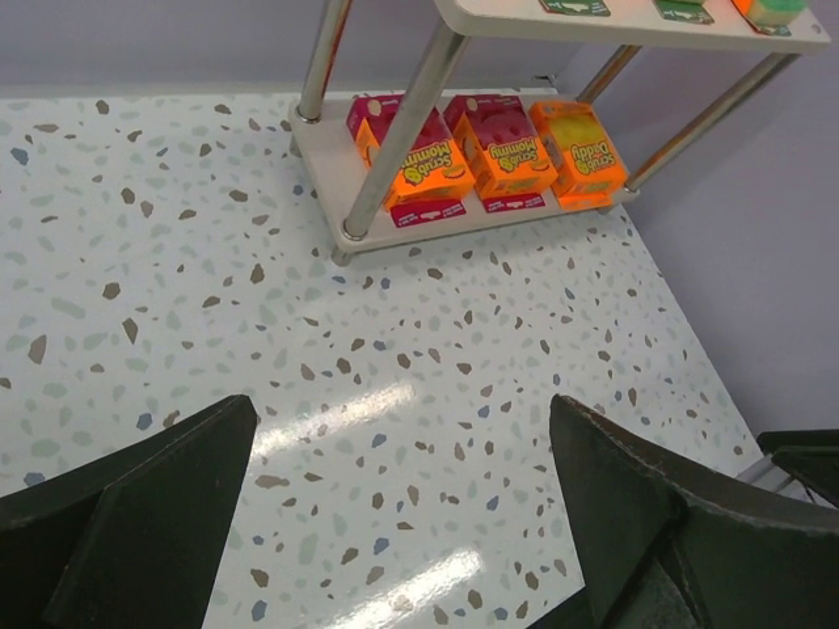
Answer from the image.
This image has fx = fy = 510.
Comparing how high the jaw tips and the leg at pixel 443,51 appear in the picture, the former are lower.
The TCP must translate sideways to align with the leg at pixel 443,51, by 0.8 inches right.
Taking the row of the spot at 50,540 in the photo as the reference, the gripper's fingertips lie above it.
